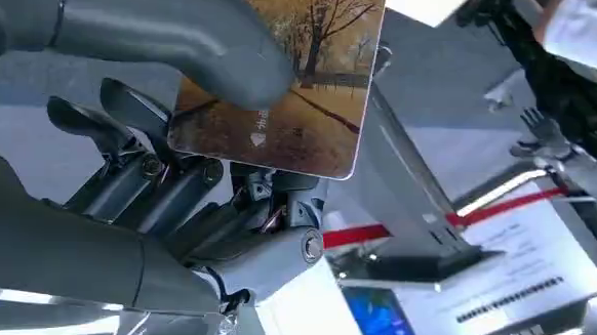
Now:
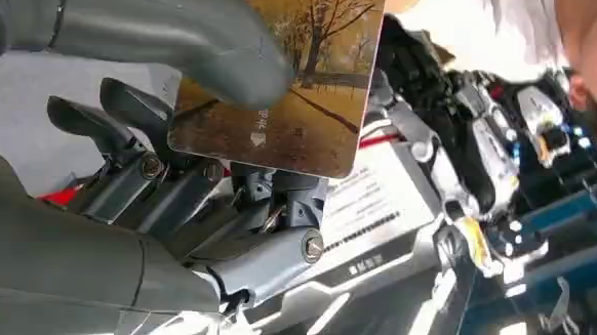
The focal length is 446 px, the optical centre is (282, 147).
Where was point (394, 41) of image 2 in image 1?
[566, 84]
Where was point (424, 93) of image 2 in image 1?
out of view
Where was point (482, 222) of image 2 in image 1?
out of view
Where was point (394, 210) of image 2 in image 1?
[555, 274]
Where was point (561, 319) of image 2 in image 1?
out of view
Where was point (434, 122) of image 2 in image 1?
out of view
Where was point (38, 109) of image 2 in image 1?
hidden
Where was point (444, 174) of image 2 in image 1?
out of view
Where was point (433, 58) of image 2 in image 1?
out of view
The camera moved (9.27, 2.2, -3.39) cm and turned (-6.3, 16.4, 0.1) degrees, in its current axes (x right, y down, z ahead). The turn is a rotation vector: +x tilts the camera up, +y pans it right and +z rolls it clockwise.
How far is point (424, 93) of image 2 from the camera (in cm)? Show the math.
In image 1: out of view, so can't triangulate
Depth ≈ 193.7 cm
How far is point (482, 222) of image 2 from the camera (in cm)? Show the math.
In image 1: out of view, so can't triangulate
Depth ≈ 191.1 cm
